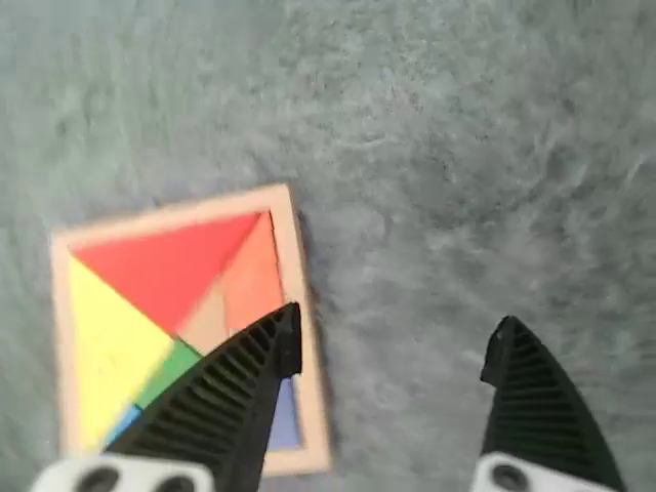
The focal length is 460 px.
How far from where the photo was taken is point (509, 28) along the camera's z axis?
0.193 meters

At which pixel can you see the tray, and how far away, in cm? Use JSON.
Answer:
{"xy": [165, 217], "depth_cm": 21.3}

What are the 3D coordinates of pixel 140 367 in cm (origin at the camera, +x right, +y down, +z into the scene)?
(-8.9, 5.5, 20.9)

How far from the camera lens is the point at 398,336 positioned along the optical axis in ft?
0.637

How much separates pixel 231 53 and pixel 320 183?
0.079 meters

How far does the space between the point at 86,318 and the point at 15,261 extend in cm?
6.0

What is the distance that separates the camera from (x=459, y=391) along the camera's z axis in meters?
0.187

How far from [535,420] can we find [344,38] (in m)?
0.181

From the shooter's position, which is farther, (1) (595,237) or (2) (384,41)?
(2) (384,41)

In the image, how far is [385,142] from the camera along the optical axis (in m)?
0.202

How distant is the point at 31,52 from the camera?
251mm

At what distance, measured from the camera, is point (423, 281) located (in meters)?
0.194

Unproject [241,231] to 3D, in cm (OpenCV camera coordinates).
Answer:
(-4.3, -0.7, 20.4)

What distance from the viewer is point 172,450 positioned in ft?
0.258

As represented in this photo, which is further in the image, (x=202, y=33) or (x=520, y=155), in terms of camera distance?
(x=202, y=33)

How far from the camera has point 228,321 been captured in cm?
20.3

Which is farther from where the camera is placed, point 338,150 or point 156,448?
point 338,150

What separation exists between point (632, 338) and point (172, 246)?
19.3cm
